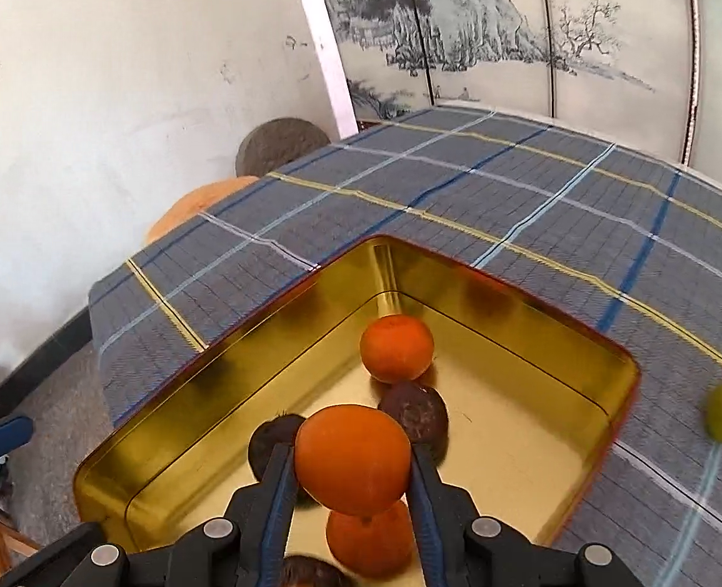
Query: Find the depth of the spot at (603, 518). Report lengths in cm. Roughly is fine. Leave out the unit.
Result: 13
Query: please estimate depth for the spot at (350, 373)
Report lengths in cm. Roughly is fine. Leave out the unit.
Result: 22
Query: Could you tell me how far apart the spot at (553, 385) and the spot at (632, 425) really are, in cm? Roughly is fine. Leave out the unit.
Result: 5
Query: Which one is less deep in the scene, the spot at (553, 385) or the spot at (384, 189)?
Result: spot at (553, 385)
Query: Is distance camera to the spot at (259, 566) smaller than 3cm? (Y/N)
Result: N
Query: Find the depth of the spot at (238, 168). Report lengths in cm. Roughly is fine. Leave out the unit.
Result: 154
Query: Is the spot at (632, 425) more distant from the camera than 7cm? (Y/N)
Result: Y
